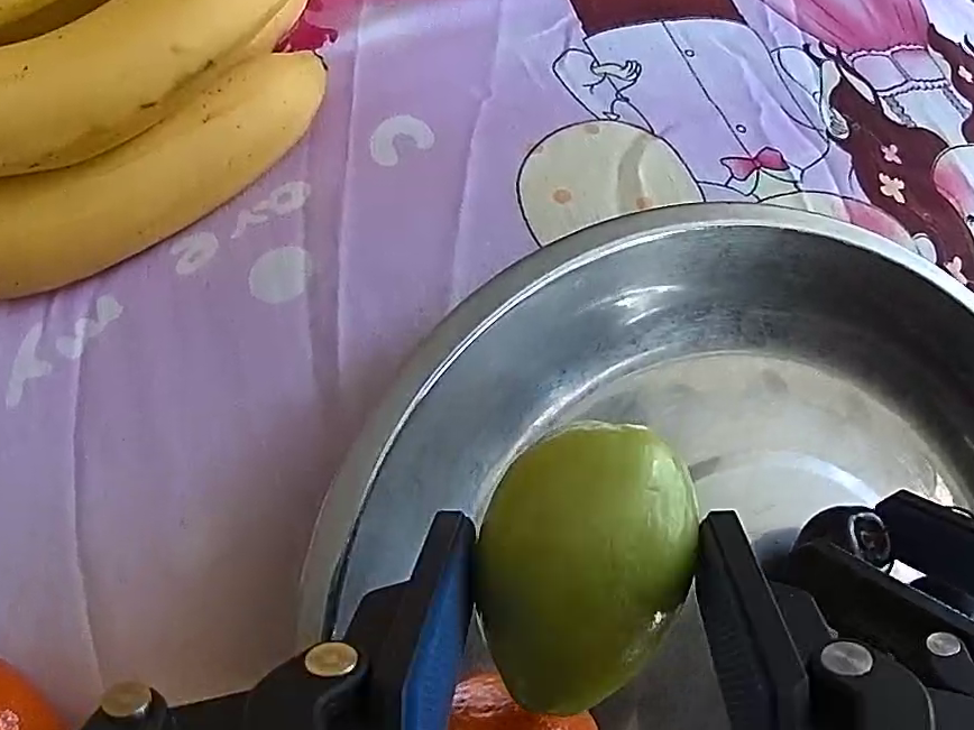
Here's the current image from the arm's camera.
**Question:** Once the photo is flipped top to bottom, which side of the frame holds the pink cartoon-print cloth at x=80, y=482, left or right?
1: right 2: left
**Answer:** 2

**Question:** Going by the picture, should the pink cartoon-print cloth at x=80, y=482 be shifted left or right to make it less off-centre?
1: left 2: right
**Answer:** 2

